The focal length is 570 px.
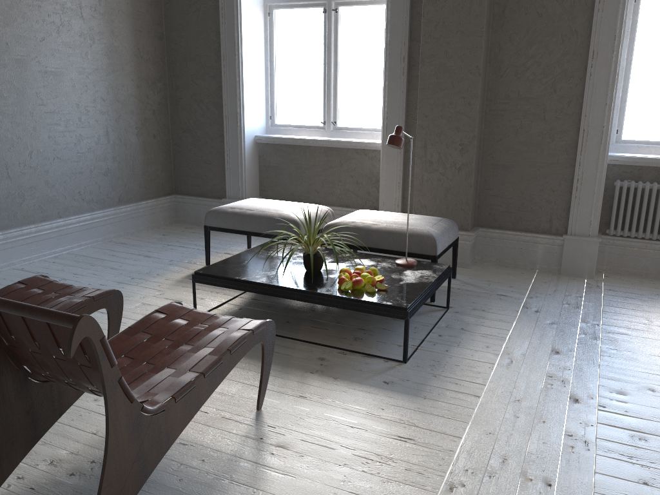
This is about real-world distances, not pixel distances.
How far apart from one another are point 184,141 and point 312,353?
338 centimetres

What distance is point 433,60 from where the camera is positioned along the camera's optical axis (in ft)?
13.9

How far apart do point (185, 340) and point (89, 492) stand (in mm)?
611

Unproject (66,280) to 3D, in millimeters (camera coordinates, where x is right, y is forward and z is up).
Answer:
(-2015, 3987, -227)

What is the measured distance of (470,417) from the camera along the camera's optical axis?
238cm

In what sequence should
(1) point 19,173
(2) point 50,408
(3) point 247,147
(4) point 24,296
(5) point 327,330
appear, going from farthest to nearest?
1. (3) point 247,147
2. (1) point 19,173
3. (5) point 327,330
4. (4) point 24,296
5. (2) point 50,408

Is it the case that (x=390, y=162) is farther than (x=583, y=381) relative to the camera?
Yes

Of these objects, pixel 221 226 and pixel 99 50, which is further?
pixel 99 50

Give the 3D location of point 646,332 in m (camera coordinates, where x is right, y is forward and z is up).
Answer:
(1.69, 3.30, -0.49)

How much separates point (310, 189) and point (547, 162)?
2.16 meters

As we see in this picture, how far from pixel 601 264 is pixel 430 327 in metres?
1.92

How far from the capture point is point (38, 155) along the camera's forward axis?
4329mm

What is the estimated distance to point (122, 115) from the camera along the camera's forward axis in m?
5.03

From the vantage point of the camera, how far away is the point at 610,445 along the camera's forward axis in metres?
2.21

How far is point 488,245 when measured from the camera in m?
4.57

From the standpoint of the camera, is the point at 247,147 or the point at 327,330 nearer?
the point at 327,330

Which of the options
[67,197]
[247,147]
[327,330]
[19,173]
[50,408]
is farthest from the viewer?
[247,147]

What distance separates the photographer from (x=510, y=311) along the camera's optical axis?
358cm

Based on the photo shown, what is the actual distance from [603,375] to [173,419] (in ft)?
6.61

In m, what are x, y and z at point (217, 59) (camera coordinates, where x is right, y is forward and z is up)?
(-1.25, 5.20, 1.71)

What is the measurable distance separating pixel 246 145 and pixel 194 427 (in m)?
3.49

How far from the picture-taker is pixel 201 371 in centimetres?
202

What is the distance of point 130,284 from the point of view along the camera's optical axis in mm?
3927
